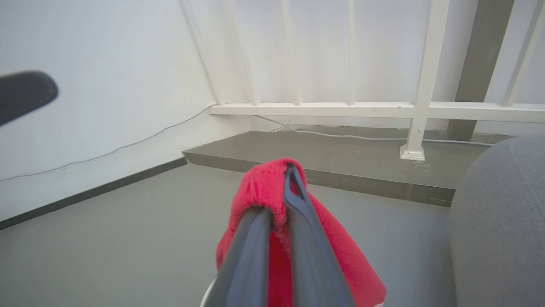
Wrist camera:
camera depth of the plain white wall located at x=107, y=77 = 0.791 m
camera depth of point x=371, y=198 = 0.688 m
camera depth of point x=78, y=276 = 0.641 m
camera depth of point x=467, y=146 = 0.692 m
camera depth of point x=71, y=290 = 0.604 m
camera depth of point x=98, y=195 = 1.017 m
